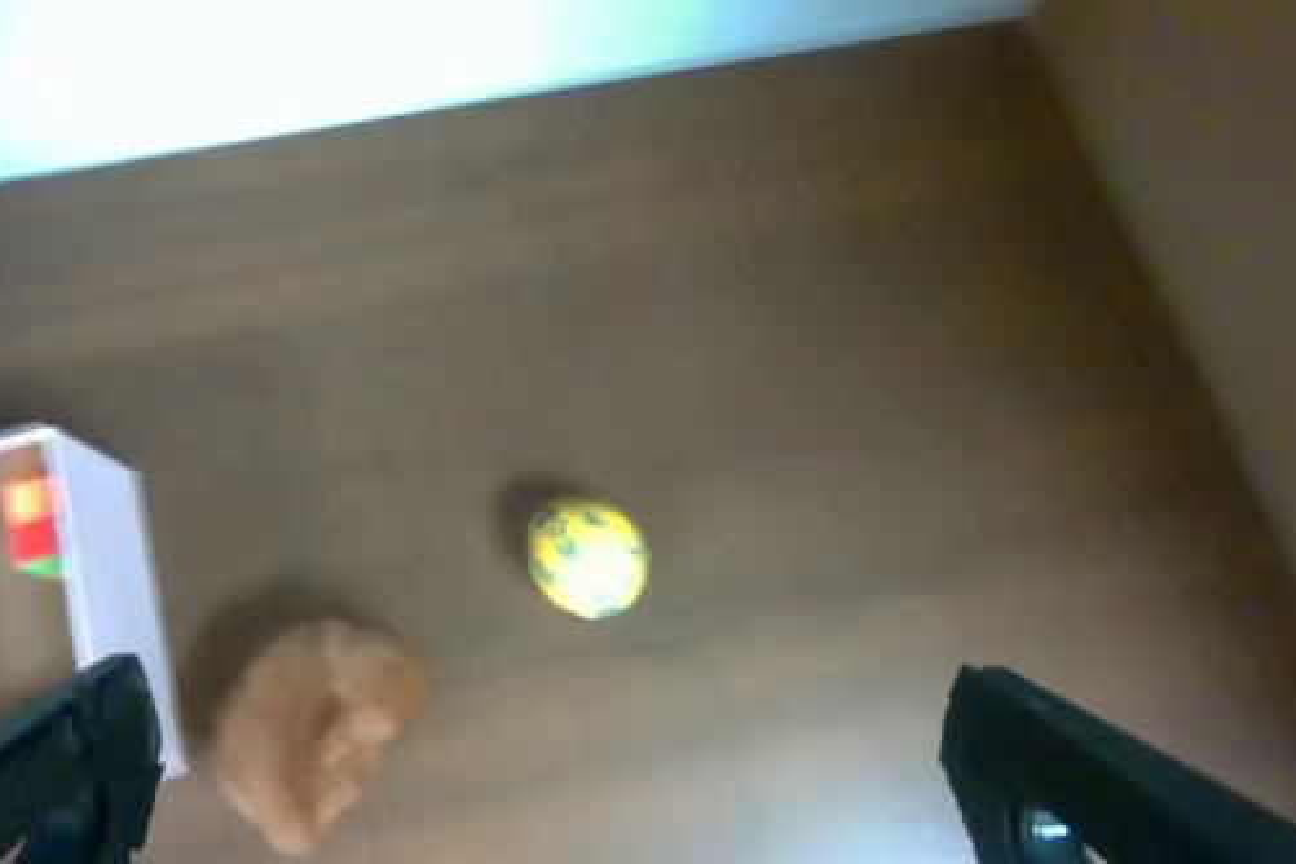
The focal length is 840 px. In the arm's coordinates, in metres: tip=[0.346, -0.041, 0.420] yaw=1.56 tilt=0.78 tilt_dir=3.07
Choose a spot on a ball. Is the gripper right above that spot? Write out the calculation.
Ball: at (588, 554)
Spot straight below the gripper: (522, 699)
Gap right in the picture ~ 0.034 m
Gap up in the picture ~ 0.076 m
Picture right, in the arm's axes = (cos(yaw), sin(yaw)) = (cos(1.56), sin(1.56)) = (0.011, 1.000)
Picture up, in the arm's axes = (-sin(yaw), cos(yaw)) = (-1.000, 0.011)
Move = gap right * picture right + gap up * picture up = 0.034 * (0.011, 1.000) + 0.076 * (-1.000, 0.011) = (-0.076, 0.035) m
Goal = tip + move = (0.346, -0.041) + (-0.076, 0.035) = (0.270, -0.006) m
Distance to move = sqrt((-0.076)**2 + 0.035**2) = 0.084 m
Lined up (within 0.02 m)? 0.084 >= 0.02, so no
